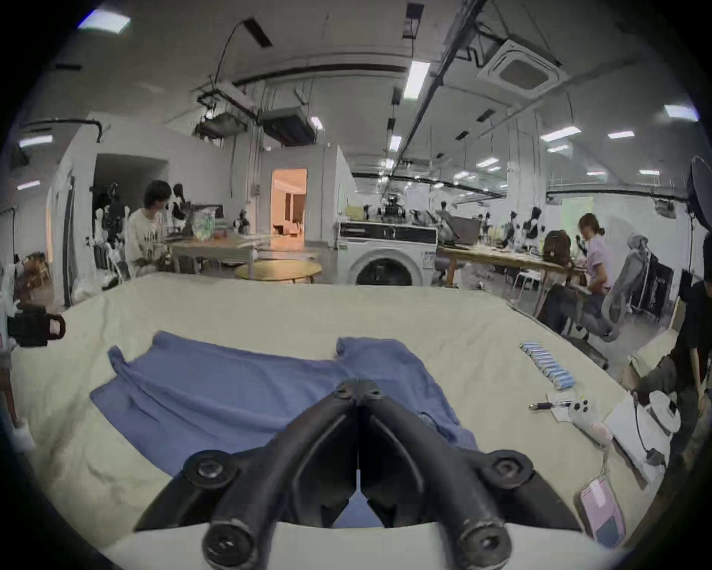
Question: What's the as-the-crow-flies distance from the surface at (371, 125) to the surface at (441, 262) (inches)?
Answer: 301.1 in

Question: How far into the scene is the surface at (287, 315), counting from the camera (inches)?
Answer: Roughly 24.3 in from the viewpoint.

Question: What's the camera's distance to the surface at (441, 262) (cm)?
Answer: Estimated at 129.2 cm.

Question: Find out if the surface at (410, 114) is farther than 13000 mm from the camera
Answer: no

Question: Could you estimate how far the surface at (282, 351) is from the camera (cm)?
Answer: 43.2 cm or so.

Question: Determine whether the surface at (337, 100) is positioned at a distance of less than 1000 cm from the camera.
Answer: yes

